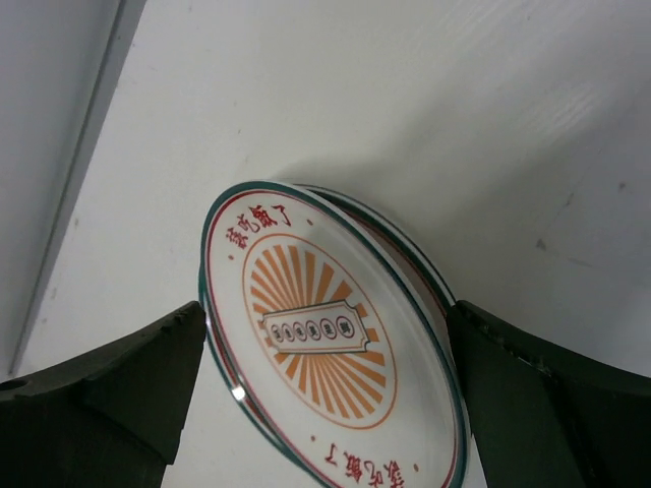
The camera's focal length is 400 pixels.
Q1. Given 40 centimetres, is the spot at pixel [183, 117] nearer the camera than that? Answer yes or no.
A1. yes

Q2. is the spot at pixel [99, 171] closer than 20 centimetres to the camera
Answer yes or no.
A2. no

Q3. How much distance separates the camera from the spot at pixel [386, 112]?
A3. around 17.7 centimetres

